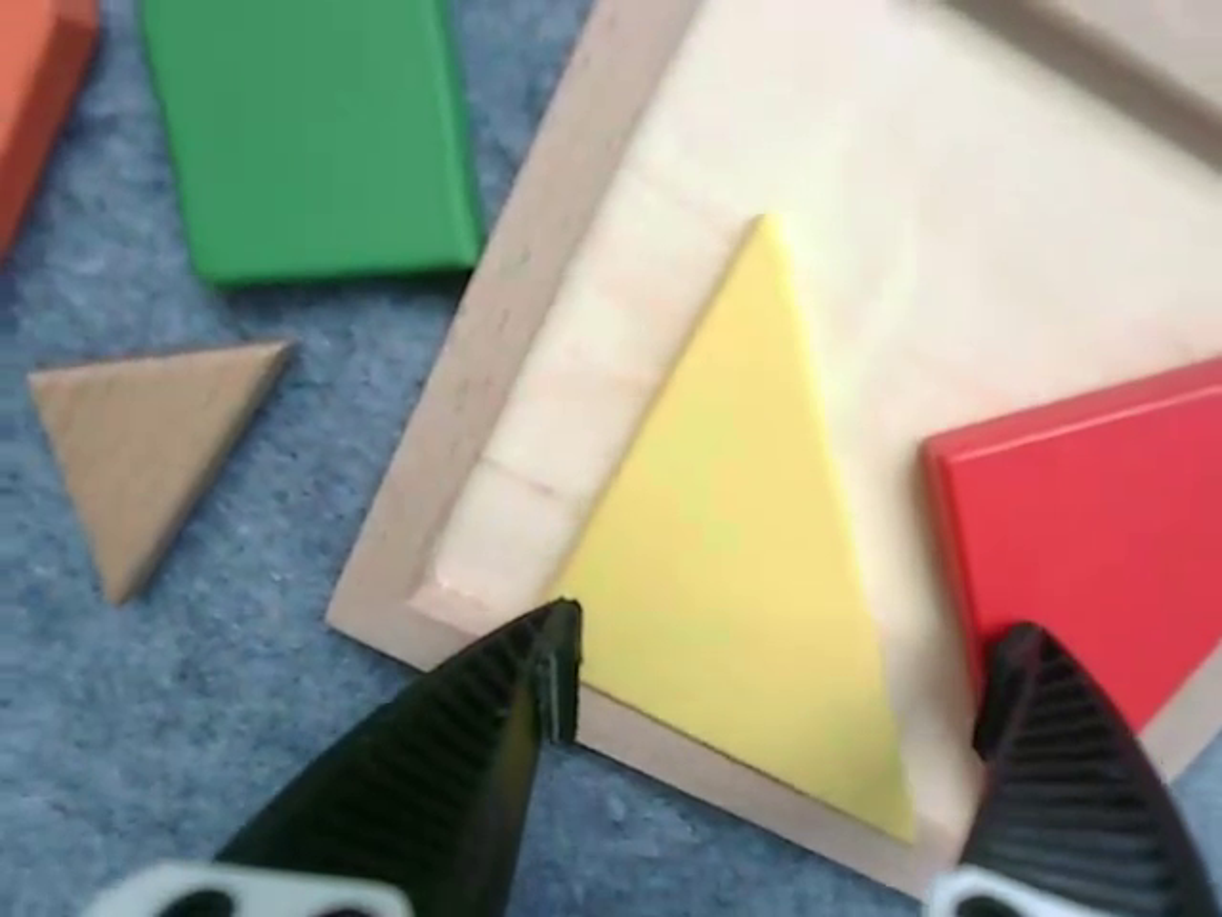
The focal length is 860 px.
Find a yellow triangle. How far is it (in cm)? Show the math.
Pixel: (736, 556)
Opposite edges: (552, 592), (848, 526)
Apparent size = sqrt((848 - 552)^2 + (592 - 526)^2) = 303 px
True size ≈ 4.3 cm
Depth = focal length * true size / apparent size = 860 * 4.3 / 303 = 12.2 cm
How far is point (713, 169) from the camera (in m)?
0.105
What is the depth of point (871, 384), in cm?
11.5
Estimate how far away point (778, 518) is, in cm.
12.1
